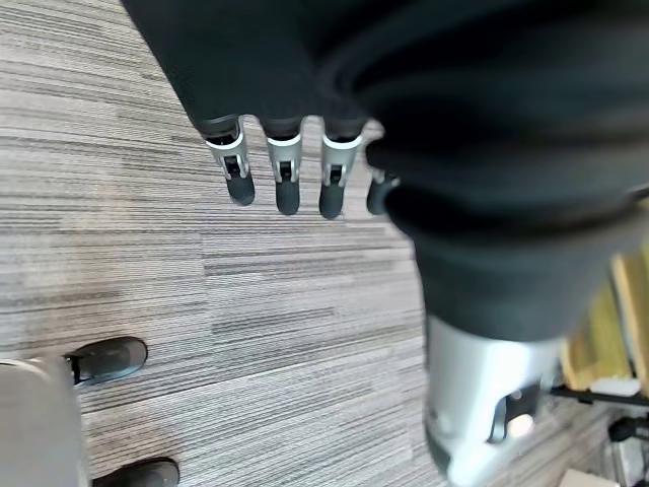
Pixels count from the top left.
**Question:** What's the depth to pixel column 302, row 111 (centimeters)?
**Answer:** Roughly 7.3 centimeters.

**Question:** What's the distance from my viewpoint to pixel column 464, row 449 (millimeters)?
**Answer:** Roughly 88 millimeters.

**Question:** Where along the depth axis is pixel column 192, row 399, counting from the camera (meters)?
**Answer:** Roughly 0.550 meters.

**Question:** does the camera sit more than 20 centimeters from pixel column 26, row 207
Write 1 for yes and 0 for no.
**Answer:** 1

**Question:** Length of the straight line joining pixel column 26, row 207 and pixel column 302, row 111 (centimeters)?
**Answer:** Roughly 61.6 centimeters.

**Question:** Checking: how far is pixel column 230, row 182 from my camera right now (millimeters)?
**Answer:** Roughly 151 millimeters.

